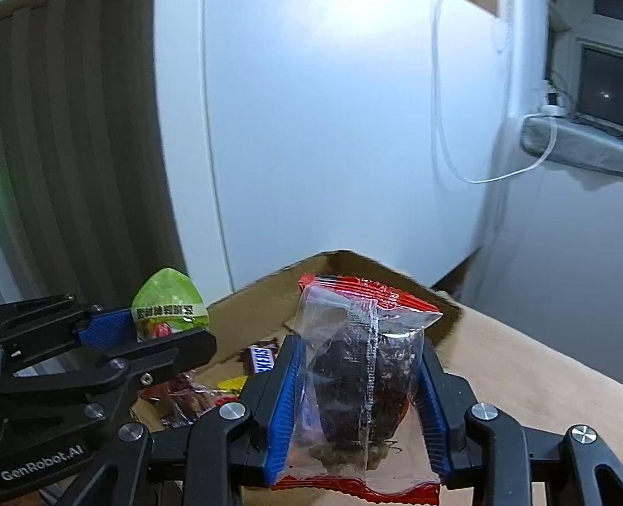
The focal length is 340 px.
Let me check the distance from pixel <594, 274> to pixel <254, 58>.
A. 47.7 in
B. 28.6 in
B.
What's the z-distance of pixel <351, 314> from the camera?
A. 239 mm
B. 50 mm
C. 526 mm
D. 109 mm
D.
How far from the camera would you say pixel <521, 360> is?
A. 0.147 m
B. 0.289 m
B.
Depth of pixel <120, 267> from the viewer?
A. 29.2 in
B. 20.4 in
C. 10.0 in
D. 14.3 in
D.
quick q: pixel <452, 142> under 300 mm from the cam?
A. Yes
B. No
B.
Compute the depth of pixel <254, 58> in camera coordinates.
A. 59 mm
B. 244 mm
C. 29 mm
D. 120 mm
B.
